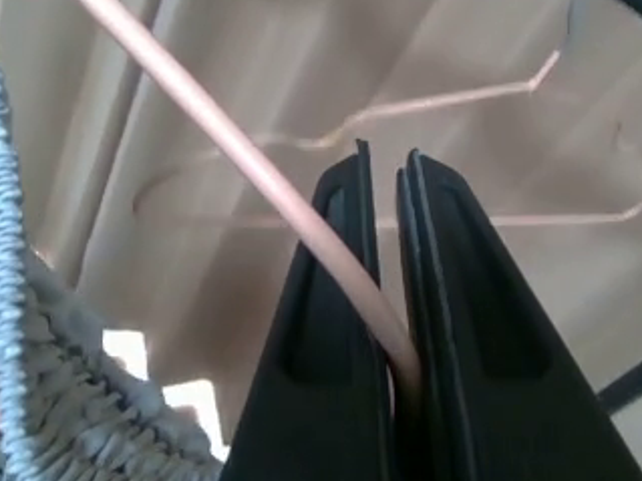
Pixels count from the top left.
Which of the surface at (590, 321) and the surface at (178, 355) is at the front, depth-wise?
A) the surface at (178, 355)
B) the surface at (590, 321)
B
Please report the distance between the lens and the surface at (272, 105).
A) 706 millimetres
B) 321 millimetres
C) 1551 millimetres
A
What's the distance from my viewpoint to the surface at (586, 99)?
A) 265 millimetres
B) 58 millimetres
C) 566 millimetres
D) 124 millimetres
C
How far does the surface at (610, 31) sit from the surface at (590, 321)?
A) 330 millimetres
B) 513 millimetres
C) 213 millimetres
A
What's the distance between the surface at (272, 105) and the surface at (353, 77)?
A) 53 millimetres
B) 230 millimetres
C) 478 millimetres
D) 110 millimetres
D
Tell me which of the surface at (610, 31) and the surface at (353, 77) is more distant from the lens.
A) the surface at (610, 31)
B) the surface at (353, 77)
B
Using depth, how far is the surface at (586, 99) from the surface at (178, 355)?
A) 802 millimetres
B) 408 millimetres
C) 1577 millimetres
D) 207 millimetres
A
Please tell me the depth of the surface at (294, 131) as seen from the camera.
A) 720 millimetres
B) 70 millimetres
C) 152 millimetres
D) 330 millimetres
A
